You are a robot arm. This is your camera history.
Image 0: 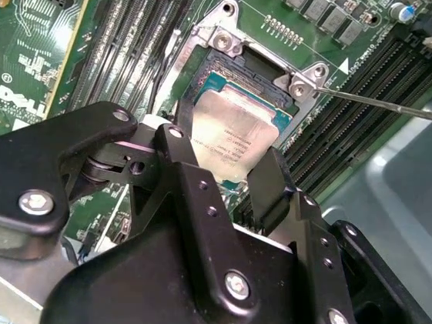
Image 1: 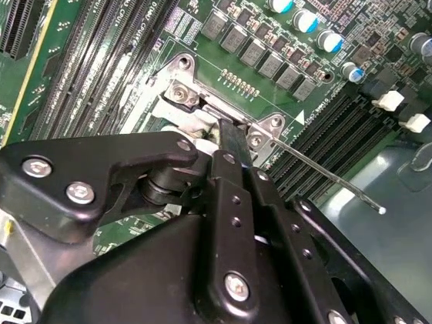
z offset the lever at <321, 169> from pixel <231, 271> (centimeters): 11.1
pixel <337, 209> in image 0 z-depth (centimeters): 19.6
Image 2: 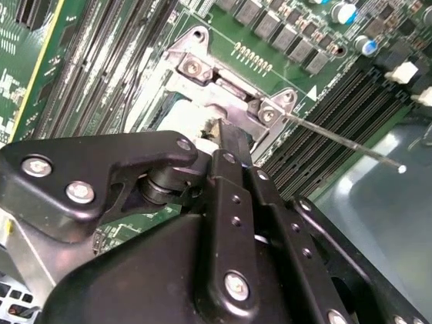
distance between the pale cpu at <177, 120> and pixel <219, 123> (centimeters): 2.1
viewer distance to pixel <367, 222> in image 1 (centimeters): 16.9
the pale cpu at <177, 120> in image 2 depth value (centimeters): 15.7
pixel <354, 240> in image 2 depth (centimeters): 16.7
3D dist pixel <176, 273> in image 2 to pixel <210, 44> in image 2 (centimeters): 11.2
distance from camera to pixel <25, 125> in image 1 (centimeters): 13.3
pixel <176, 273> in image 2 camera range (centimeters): 6.7
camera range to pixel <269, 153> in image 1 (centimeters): 16.9
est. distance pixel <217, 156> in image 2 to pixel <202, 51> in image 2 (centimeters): 5.6
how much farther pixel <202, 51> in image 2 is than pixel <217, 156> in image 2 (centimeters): 2.4
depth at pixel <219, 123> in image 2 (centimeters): 15.3
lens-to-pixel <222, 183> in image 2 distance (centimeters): 9.8
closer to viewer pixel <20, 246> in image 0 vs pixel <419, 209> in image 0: pixel <20, 246> in image 0
